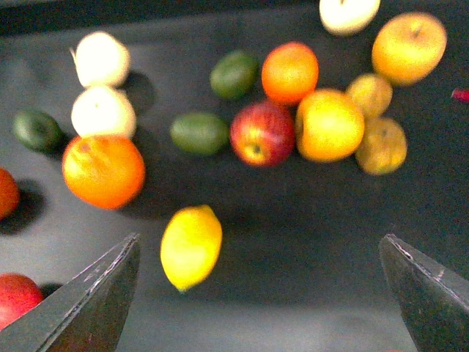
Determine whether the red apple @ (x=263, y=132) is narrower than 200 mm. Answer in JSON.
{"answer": true}
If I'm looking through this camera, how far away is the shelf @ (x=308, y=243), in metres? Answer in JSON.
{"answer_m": 0.345}
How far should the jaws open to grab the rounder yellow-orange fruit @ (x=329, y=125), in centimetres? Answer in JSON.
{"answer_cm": 8.0}
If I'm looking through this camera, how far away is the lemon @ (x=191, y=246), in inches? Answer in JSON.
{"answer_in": 11.9}
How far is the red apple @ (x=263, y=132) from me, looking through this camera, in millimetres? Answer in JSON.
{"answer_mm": 346}
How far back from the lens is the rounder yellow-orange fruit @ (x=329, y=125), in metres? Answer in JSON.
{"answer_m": 0.337}
